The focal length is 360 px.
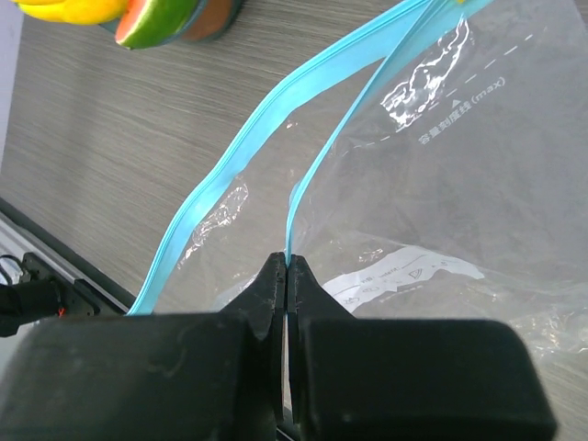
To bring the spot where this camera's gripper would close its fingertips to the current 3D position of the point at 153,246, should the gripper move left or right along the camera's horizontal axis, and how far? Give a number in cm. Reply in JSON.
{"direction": "left", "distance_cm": 18.3}

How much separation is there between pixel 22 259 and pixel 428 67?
0.69 m

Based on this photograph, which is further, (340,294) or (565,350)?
(340,294)

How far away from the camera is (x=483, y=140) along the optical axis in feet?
0.95

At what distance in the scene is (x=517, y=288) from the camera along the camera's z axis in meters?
0.28

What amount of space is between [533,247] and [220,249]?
12.49 inches

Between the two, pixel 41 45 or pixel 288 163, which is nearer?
pixel 288 163

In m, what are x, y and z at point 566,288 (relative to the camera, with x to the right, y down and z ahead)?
(0.205, 0.052, 0.269)

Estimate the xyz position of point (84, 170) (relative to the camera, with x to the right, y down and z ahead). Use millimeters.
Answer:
(-314, -74, 531)

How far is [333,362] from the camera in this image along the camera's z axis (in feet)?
0.11

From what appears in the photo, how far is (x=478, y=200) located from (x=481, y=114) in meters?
0.07

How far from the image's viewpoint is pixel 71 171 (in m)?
0.55

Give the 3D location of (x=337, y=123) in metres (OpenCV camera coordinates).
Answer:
(0.043, -0.099, 0.368)

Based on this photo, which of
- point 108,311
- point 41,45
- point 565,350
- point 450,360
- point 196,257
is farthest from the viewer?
point 41,45

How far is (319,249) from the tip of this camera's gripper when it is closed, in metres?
0.23

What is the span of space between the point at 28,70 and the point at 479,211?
0.70m

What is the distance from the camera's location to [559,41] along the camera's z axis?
26.1 cm

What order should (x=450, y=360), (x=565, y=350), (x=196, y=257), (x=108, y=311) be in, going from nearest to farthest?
(x=450, y=360)
(x=565, y=350)
(x=196, y=257)
(x=108, y=311)

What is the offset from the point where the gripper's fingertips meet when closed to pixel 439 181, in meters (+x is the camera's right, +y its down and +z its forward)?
(0.128, -0.052, 0.162)

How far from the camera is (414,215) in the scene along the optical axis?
32.7 centimetres

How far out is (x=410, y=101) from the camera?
1.058 ft

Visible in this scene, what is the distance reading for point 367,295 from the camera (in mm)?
357

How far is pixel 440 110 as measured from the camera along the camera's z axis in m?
0.31

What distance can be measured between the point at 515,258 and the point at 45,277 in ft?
2.13

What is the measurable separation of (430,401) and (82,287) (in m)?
0.62

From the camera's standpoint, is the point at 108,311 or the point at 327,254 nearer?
the point at 327,254

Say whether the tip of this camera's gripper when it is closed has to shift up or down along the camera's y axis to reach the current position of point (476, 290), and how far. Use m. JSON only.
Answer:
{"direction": "down", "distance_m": 0.041}
